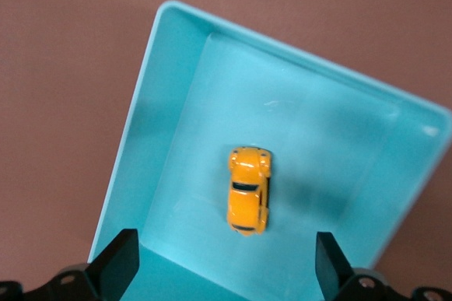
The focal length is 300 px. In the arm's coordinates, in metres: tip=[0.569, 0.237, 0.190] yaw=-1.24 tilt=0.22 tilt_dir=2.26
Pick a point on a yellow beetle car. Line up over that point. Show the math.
Yellow beetle car: pixel (248, 162)
Where the gripper would land: (269, 165)
Gap right in the picture ≈ -0.021 m
Gap up in the picture ≈ 0.006 m
Picture right, in the arm's axes = (cos(yaw), sin(yaw)) = (cos(-1.24), sin(-1.24)) = (0.325, -0.946)
Picture up, in the arm's axes = (-sin(yaw), cos(yaw)) = (0.946, 0.325)
Move = gap right × picture right + gap up × picture up = -0.021 × (0.325, -0.946) + 0.006 × (0.946, 0.325) = (-0.001, 0.022) m
New position = tip + move = (0.569, 0.237) + (-0.001, 0.022) = (0.568, 0.259) m
Length of the move = √((-0.001)² + 0.022²) = 0.022 m
Already lined up (within 0.02 m)? 0.022 ≥ 0.02, so no
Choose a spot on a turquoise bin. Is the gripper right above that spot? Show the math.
Turquoise bin: pixel (357, 145)
Where the gripper would land: (269, 165)
Gap right in the picture ≈ 0.093 m
Gap up in the picture ≈ 0.022 m
Picture right, in the arm's axes = (cos(yaw), sin(yaw)) = (cos(-1.24), sin(-1.24)) = (0.325, -0.946)
Picture up, in the arm's axes = (-sin(yaw), cos(yaw)) = (0.946, 0.325)
Move = gap right × picture right + gap up × picture up = 0.093 × (0.325, -0.946) + 0.022 × (0.946, 0.325) = (0.051, -0.081) m
New position = tip + move = (0.569, 0.237) + (0.051, -0.081) = (0.620, 0.156) m
Length of the move = √(0.051² + (-0.081)²) = 0.096 m
Lined up (within 0.02 m)? 0.096 ≥ 0.02, so no
